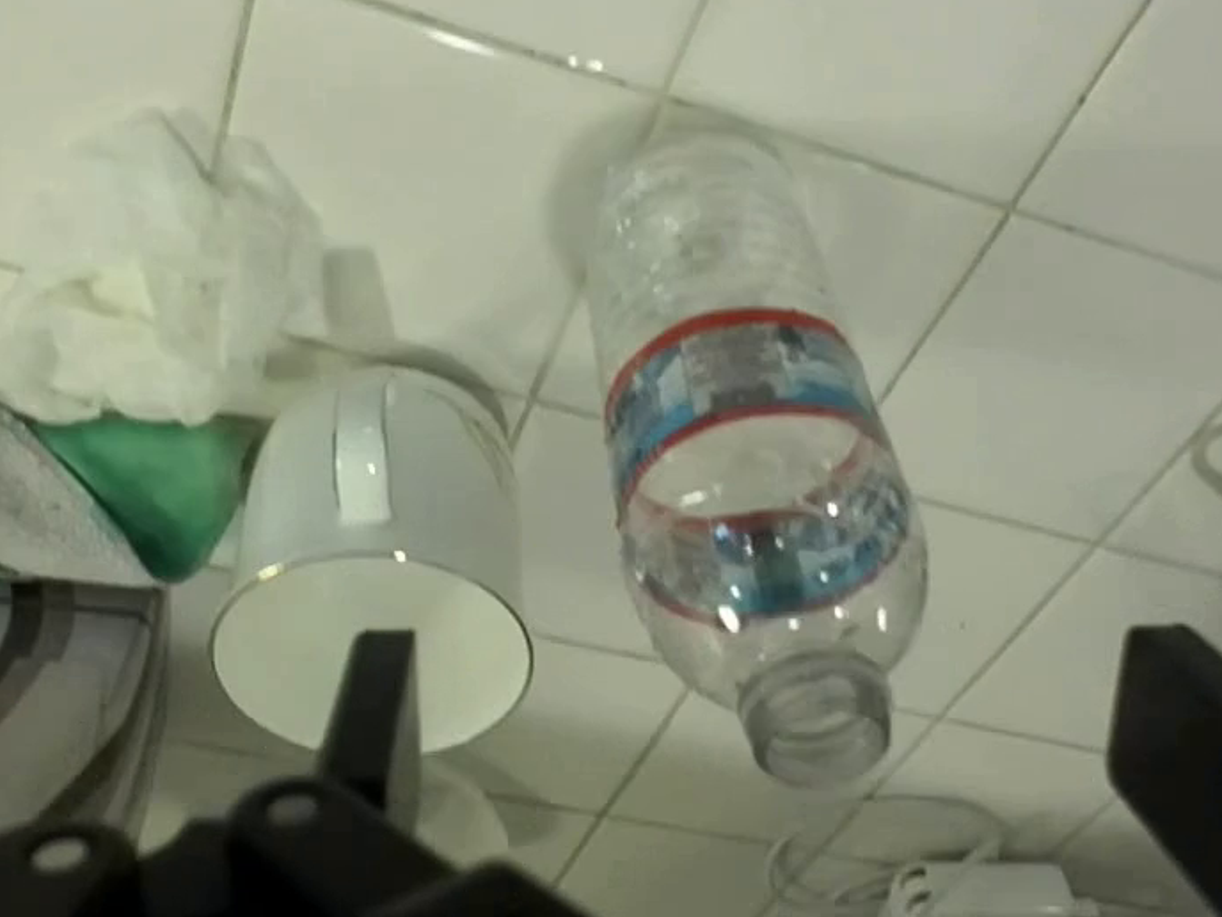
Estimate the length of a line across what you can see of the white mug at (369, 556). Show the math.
Physical size ≈ 7.6 cm
Endpoints: (237, 550), (518, 563)
Size in pixels = √((518 − 237)² + (563 − 550)²) = 281 px
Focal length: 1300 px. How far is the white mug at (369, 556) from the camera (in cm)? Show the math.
Depth = focal length × physical size ÷ size in pixels = 1300 × 7.6 ÷ 281 = 35.2 cm
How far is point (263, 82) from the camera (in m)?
0.351
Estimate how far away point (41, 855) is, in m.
0.105
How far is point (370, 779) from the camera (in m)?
0.124
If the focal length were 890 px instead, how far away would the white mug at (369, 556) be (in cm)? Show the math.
Depth = focal length × physical size ÷ size in pixels = 890 × 7.6 ÷ 281 = 24.1 cm
